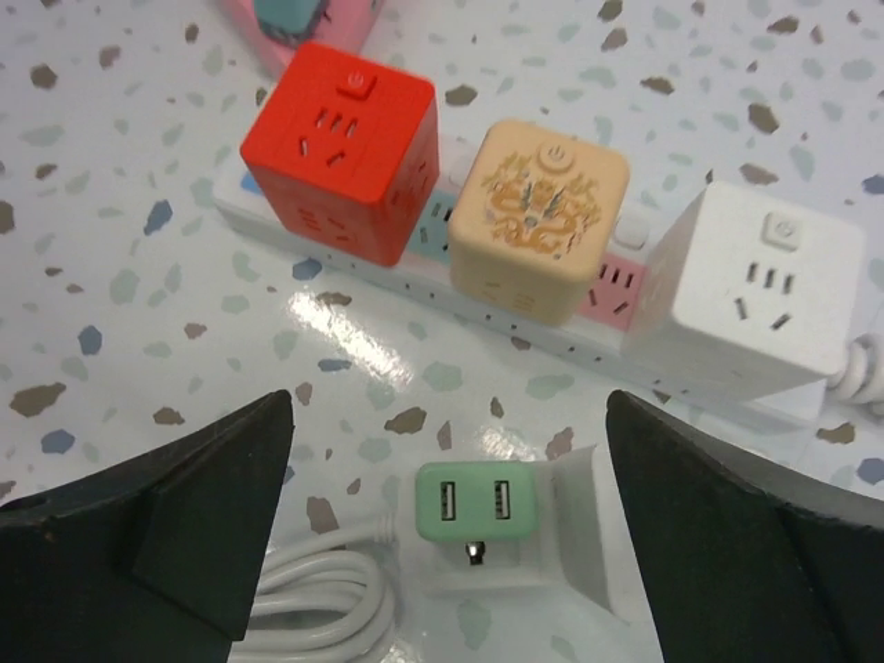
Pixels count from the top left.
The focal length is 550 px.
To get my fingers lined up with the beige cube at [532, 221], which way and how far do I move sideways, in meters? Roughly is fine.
0.03 meters to the right.

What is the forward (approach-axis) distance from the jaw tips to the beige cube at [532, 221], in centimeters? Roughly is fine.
7 centimeters.

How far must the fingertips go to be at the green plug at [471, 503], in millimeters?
34 millimeters.

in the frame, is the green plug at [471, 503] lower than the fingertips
Yes.

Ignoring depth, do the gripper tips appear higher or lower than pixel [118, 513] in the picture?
Higher.

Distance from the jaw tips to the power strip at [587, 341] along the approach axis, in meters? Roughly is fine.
0.07 meters.

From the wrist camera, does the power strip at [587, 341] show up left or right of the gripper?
Right.

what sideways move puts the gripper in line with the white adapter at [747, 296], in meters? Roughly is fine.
0.10 meters to the right.

